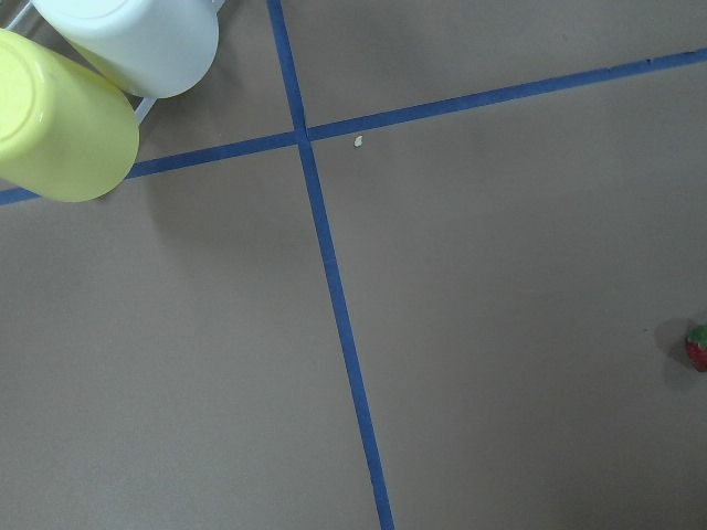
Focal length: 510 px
Of the surface at (102,89) and the surface at (253,341), the one sitting further away is the surface at (253,341).
The camera is separated from the surface at (390,71) by 37cm.
The surface at (336,309) is at a depth of 38cm.
